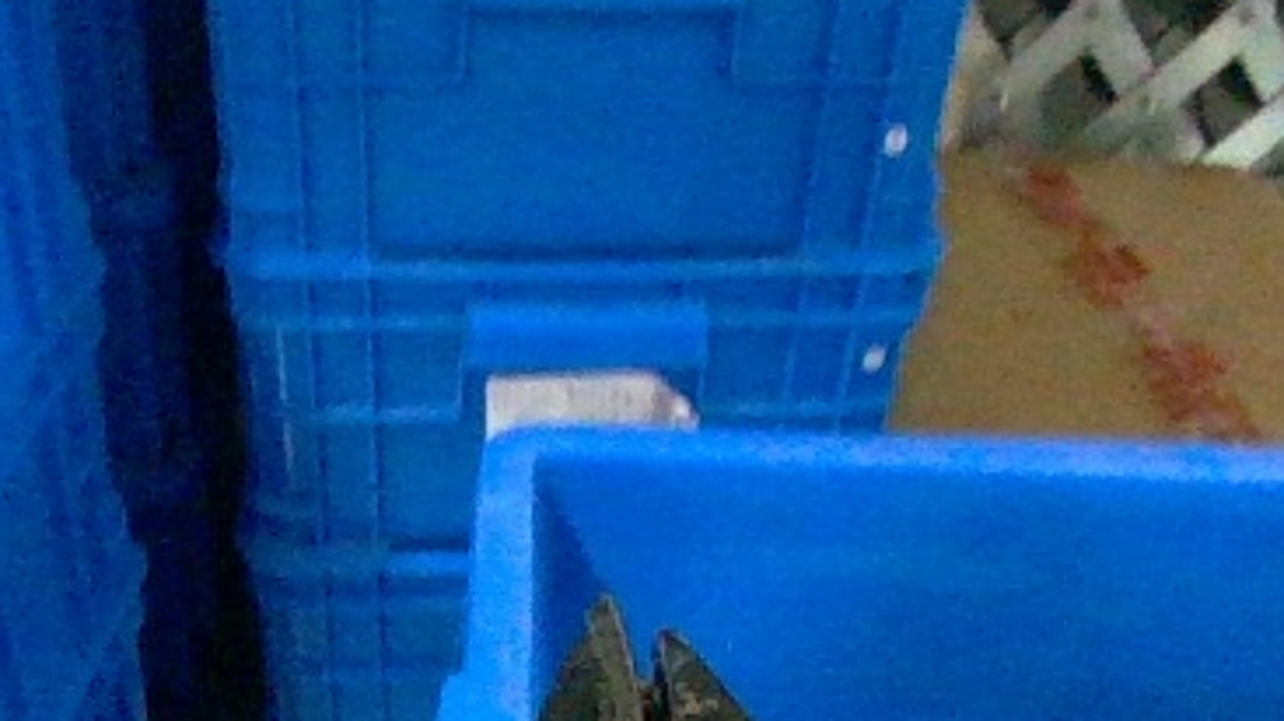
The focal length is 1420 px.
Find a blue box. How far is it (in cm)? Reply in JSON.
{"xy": [463, 68], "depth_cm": 55.1}
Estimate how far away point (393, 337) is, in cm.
60.4
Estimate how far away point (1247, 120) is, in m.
1.05
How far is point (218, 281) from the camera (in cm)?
66.1
